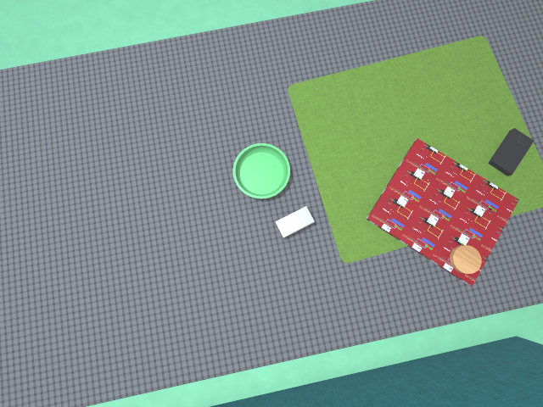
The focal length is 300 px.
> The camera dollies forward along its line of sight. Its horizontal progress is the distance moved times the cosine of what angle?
80 degrees.
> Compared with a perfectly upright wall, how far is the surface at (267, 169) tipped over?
90 degrees.
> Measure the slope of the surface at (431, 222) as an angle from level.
0 degrees.
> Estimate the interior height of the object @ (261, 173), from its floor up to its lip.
1.8 cm.
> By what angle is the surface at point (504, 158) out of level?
0 degrees.
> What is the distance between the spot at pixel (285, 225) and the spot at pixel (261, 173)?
11.4 cm.
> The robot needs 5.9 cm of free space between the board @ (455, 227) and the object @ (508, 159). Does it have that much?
No.
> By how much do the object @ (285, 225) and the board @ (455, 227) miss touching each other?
9.9 cm.
